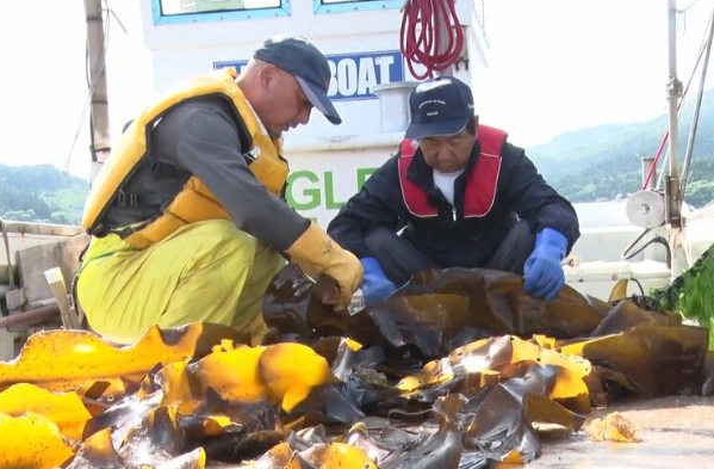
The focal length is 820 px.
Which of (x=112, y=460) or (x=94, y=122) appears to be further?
(x=94, y=122)

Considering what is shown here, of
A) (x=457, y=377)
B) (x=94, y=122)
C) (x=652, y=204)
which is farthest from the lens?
(x=94, y=122)

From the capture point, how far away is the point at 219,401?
1.57 m

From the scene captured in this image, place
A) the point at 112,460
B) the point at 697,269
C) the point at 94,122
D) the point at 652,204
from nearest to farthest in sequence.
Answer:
the point at 112,460 < the point at 697,269 < the point at 652,204 < the point at 94,122

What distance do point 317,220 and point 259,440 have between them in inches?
117

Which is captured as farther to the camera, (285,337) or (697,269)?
(697,269)

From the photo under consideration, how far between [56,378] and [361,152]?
2.82 m

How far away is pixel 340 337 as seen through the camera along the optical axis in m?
2.11

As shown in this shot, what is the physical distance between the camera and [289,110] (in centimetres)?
262

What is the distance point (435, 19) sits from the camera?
12.3 feet

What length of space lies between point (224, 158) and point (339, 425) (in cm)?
99

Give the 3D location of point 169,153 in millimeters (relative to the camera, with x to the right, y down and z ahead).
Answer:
(-567, -246, 2485)

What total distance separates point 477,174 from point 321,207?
1539mm

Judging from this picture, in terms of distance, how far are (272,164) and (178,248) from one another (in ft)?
1.38

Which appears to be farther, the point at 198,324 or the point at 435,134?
the point at 435,134

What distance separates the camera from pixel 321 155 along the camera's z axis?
4.38 meters

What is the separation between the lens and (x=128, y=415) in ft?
4.78

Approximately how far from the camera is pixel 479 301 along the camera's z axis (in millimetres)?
2303

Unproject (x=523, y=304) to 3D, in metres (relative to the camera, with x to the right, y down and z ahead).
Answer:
(0.48, 0.20, 2.34)

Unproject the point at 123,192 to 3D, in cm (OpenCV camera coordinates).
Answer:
(-73, -13, 257)

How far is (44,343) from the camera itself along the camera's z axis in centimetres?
172

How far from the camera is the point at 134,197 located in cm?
259

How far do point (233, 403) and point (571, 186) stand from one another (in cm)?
2479
